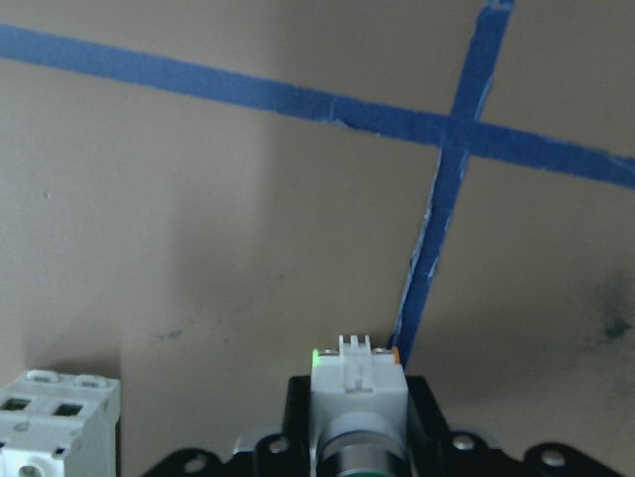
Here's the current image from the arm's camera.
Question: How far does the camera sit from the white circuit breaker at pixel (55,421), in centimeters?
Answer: 14.7 cm

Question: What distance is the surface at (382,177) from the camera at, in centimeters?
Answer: 15.5 cm

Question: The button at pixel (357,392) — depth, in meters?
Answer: 0.139 m

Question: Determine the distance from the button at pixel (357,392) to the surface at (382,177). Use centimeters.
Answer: 6.9 cm

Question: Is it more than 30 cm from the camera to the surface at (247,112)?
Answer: no

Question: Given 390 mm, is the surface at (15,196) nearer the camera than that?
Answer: yes

